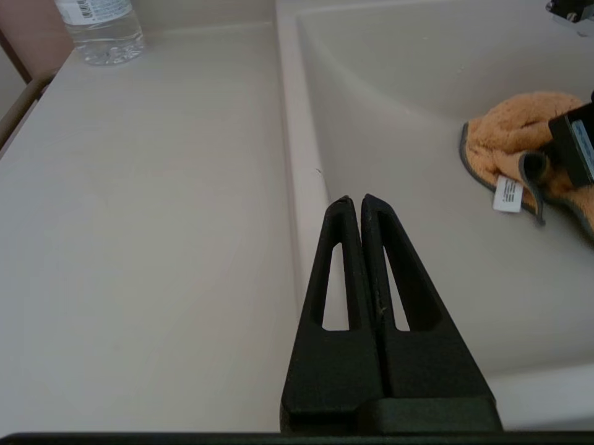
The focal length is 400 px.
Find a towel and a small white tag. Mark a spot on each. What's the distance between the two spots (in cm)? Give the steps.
Towel: at (507, 136), depth ≈ 33.2 cm
Small white tag: at (509, 190), depth ≈ 34.0 cm
Difference across the image ≈ 4.4 cm
Depth difference = 34.0 − 33.2 = 0.8 cm
Distance = √(difference across the image² + depth difference²) = √(4.4² + 0.8²) = 4.5 cm
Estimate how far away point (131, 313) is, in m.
0.238
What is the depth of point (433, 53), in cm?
36.9
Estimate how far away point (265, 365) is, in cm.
21.5
